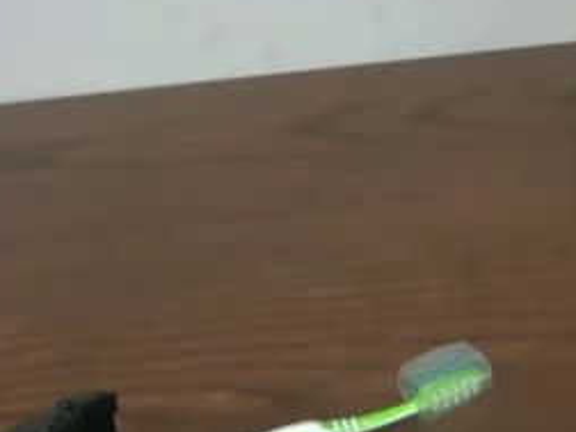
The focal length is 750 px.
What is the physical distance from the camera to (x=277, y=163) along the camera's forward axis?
506 millimetres

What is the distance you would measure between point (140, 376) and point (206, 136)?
22.9cm

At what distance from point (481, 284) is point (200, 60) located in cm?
34.5

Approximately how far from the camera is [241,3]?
596 millimetres

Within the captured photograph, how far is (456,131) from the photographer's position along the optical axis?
1.647 feet

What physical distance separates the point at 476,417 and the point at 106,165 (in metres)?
0.329

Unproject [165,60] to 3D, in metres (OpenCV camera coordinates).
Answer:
(-0.095, -0.126, 0.629)

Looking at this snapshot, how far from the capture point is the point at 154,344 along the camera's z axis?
1.261 ft

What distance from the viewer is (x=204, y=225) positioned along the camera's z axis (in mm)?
462

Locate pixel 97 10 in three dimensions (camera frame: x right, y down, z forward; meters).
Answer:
(-0.142, -0.159, 0.609)

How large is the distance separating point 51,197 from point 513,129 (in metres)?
0.304

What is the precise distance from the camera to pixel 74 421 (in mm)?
93

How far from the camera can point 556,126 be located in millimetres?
486

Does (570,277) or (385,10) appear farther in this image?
(385,10)

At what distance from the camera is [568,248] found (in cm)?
38.0

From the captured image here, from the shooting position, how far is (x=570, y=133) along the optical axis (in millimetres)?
474

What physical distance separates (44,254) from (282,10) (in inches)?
10.29

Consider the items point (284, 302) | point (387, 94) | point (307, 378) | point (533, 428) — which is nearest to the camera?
point (533, 428)

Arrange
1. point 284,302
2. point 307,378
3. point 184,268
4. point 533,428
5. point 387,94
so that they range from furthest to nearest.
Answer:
point 387,94 > point 184,268 > point 284,302 > point 307,378 > point 533,428

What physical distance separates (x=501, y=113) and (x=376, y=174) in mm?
113

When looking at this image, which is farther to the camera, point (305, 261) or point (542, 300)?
point (305, 261)

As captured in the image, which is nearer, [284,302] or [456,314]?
[456,314]

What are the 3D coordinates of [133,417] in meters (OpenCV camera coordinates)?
(-0.063, 0.086, 0.348)
